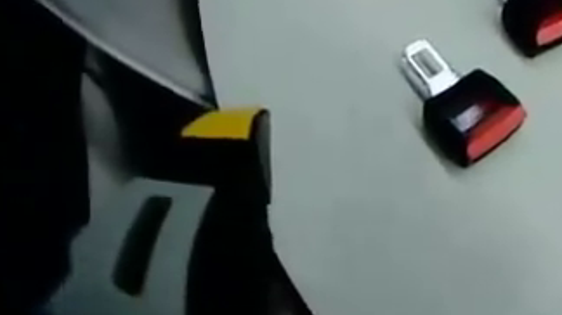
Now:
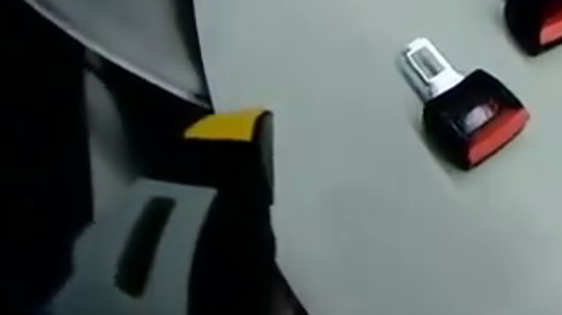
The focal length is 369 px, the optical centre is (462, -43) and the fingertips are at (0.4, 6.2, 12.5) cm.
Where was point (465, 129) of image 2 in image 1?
[464, 126]
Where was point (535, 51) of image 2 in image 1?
[532, 52]
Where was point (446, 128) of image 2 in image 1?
[446, 126]
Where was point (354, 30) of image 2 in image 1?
[356, 33]
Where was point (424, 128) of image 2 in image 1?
[424, 127]
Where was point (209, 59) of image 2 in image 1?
[214, 61]
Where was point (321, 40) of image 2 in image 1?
[324, 43]
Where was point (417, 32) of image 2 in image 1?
[417, 34]
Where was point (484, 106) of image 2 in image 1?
[482, 104]
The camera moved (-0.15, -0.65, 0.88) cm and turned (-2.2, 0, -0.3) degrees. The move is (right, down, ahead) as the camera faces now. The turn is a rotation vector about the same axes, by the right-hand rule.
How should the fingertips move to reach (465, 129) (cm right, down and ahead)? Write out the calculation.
Same point in image 1: (464, 126)
Lens distortion: large, but it has little effect on this depth
Without the rotation = (464, 126) rotated by (2.2, 0, 0.3) degrees = (463, 109)
Shift in y = 109 − 129 = -20 px
Pixels from centre = 109 − (-43) = 152 px
Depth = (focal length × move down − pixels from centre × move ahead) / shift = (369 × (-0.65) − 152 × 0.88) / (-20) = (-239.85 − 133.76) / (-20) = -373.61 / (-20) = 18.7 cm
Right of the camera ≈ 0.2 cm
Down from the camera ≈ 9.4 cm
Offset = (right, down, depth) − fingertips = (0.2, 9.4, 18.7) − (0.4, 6.2, 12.5) = (-0.2, 3.2, 6.2) cm
Would closing now pinch that exact spot? no
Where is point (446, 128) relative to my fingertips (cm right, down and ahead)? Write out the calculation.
Same point in image 1: (446, 126)
Lens distortion: large, but it has little effect on this depth
Without the rotation = (446, 126) rotated by (2.2, 0, 0.3) degrees = (445, 109)
Shift in y = 109 − 128 = -19 px
Pixels from centre = 109 − (-43) = 152 px
Depth = (focal length × move down − pixels from centre × move ahead) / shift = (369 × (-0.65) − 152 × 0.88) / (-19) = (-239.85 − 133.76) / (-19) = -373.61 / (-19) = 19.7 cm
Right of the camera ≈ -0.9 cm
Down from the camera ≈ 9.9 cm
Offset = (right, down, depth) − fingertips = (-0.9, 9.9, 19.7) − (0.4, 6.2, 12.5) = (-1.3, 3.7, 7.2) cm
Would closing now pinch that exact spot? no
